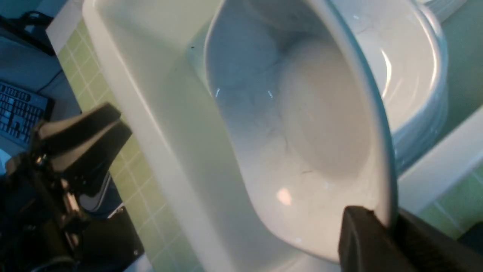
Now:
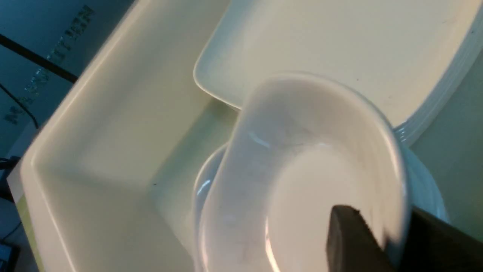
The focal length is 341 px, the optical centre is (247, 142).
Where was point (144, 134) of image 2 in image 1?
out of view
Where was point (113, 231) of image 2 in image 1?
[164, 74]
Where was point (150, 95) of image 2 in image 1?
out of view
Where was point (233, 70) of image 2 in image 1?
out of view
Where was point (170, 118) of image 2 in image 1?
out of view
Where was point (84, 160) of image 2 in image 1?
[136, 12]
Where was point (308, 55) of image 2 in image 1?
out of view
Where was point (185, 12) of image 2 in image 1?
out of view
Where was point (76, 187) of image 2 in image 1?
[131, 34]
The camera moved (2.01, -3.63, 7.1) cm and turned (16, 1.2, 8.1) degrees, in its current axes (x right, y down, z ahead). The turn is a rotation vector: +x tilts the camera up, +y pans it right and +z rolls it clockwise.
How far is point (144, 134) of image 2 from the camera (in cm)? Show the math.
In image 1: out of view, so can't triangulate
Depth by eye ≈ 40.3 cm
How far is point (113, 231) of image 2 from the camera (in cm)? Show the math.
In image 1: (164, 74)
Lens distortion: small
With the camera's turn undone = (164, 74) rotated by (-16, -1.2, -8.1) degrees = (155, 183)
Shift in y = 183 − 231 = -48 px
Pixels from centre = 183 − 142 = 41 px
Depth = (focal length × move down − pixels from centre × move ahead) ÷ shift = (341 × (-3.63) − 41 × 7.1) ÷ (-48) = (-1237.83 − 291.1) ÷ (-48) = -1528.93 ÷ (-48) = 31.9 cm
